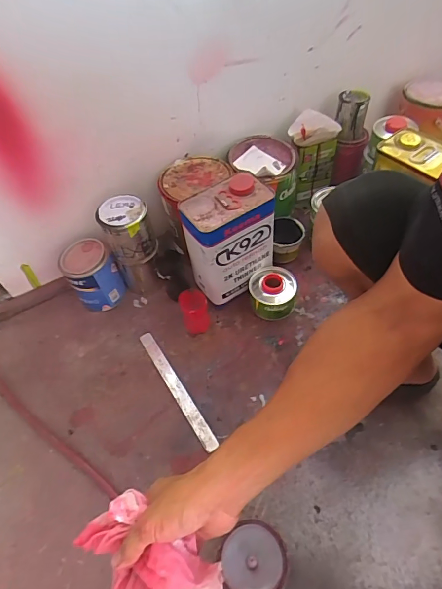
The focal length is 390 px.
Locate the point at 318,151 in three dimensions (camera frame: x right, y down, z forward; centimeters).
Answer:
(24.1, -35.3, 94.7)

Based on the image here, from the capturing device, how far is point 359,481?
2.185 ft

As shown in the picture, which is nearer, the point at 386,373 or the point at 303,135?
the point at 386,373

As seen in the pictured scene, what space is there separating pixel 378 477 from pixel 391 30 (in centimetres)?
104.3

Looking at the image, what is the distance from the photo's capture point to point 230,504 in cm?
38.7

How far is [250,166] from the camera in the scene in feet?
2.942

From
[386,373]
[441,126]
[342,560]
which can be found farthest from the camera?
[441,126]

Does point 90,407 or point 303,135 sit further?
point 303,135

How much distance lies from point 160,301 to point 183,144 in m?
0.366

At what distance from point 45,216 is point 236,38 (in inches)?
21.45

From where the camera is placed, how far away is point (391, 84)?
108.0 cm

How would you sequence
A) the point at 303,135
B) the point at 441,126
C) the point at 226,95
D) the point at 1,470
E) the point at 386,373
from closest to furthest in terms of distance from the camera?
the point at 386,373 → the point at 1,470 → the point at 226,95 → the point at 303,135 → the point at 441,126

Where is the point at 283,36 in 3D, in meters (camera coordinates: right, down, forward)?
(0.139, -0.573, 0.844)

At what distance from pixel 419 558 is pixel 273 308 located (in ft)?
1.533

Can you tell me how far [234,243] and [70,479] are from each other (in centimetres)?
51.7

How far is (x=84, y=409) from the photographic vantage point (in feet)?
2.542

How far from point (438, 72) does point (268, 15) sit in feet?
2.105

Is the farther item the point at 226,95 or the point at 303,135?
the point at 303,135

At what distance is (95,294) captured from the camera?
33.69 inches

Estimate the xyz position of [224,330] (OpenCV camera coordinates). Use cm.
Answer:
(0.8, 7.9, 85.1)

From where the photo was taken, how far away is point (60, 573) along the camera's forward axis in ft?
2.050

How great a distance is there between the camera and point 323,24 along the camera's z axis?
0.860 meters

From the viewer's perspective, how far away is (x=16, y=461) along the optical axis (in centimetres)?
74.1
